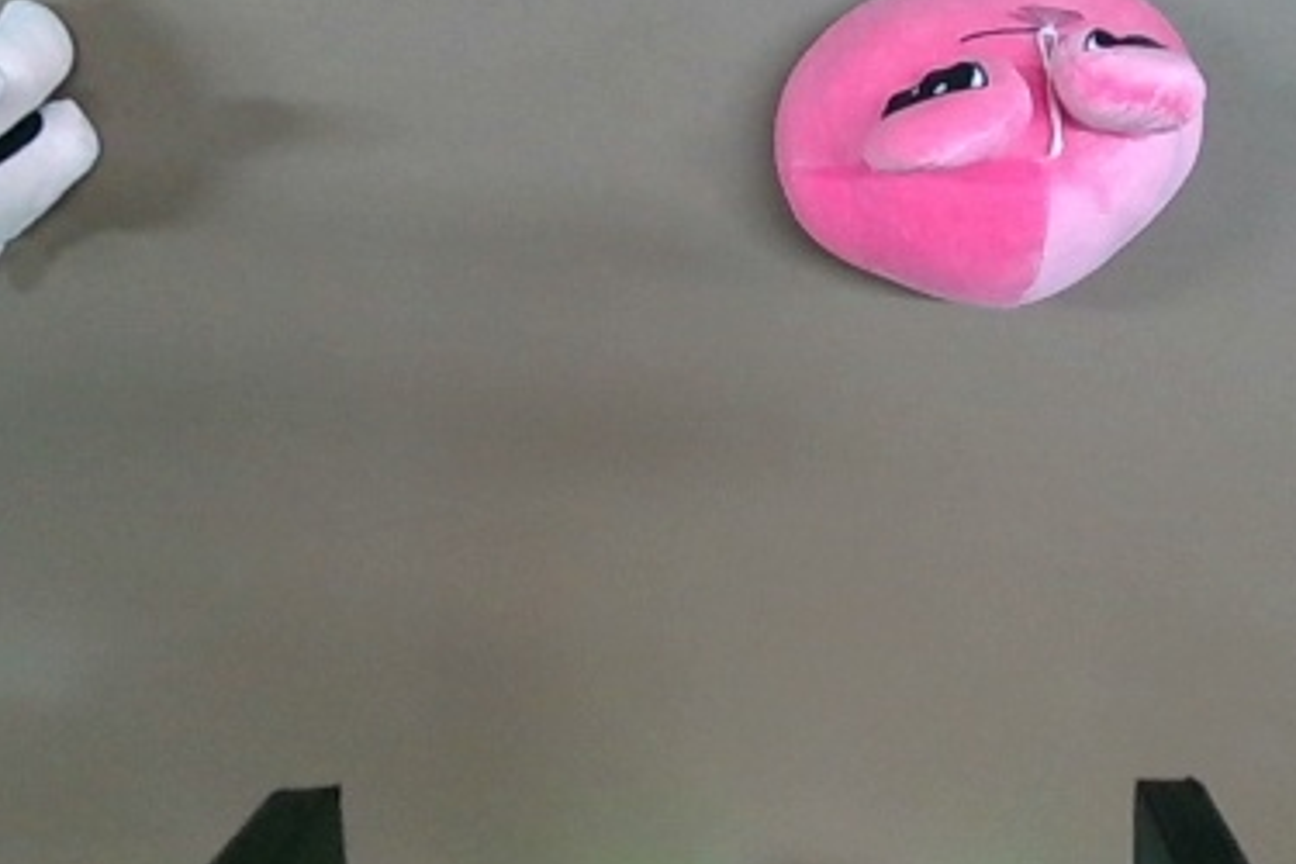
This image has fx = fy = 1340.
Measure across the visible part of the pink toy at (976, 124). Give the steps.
Physical size ≈ 17.3 cm
Opposite edges: (799, 65), (1173, 190)
Size in the image = √((1173 - 799)² + (190 - 65)²) = 394 px
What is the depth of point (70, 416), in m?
0.72
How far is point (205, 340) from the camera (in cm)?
70.9
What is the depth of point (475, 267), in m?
0.70
